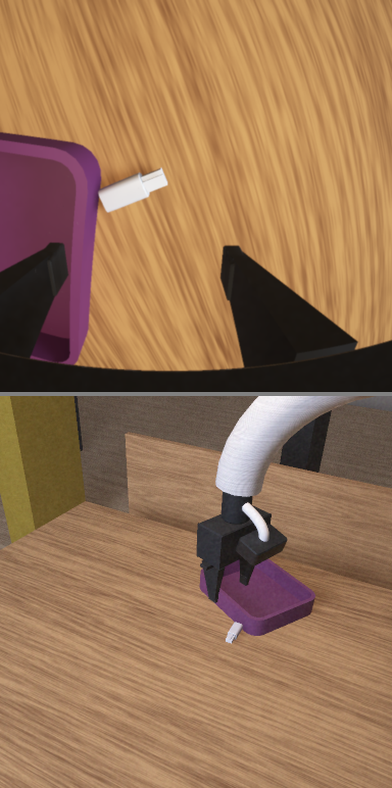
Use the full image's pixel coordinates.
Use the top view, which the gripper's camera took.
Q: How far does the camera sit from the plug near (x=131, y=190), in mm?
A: 199 millimeters
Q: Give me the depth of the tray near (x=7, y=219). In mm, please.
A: 208 millimeters
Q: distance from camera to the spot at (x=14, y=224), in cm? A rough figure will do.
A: 21 centimeters
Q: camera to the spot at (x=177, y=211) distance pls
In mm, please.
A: 220 millimeters
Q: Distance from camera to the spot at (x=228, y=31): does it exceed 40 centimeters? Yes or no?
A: No
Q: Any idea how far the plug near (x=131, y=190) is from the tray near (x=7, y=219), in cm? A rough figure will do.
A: 11 centimeters
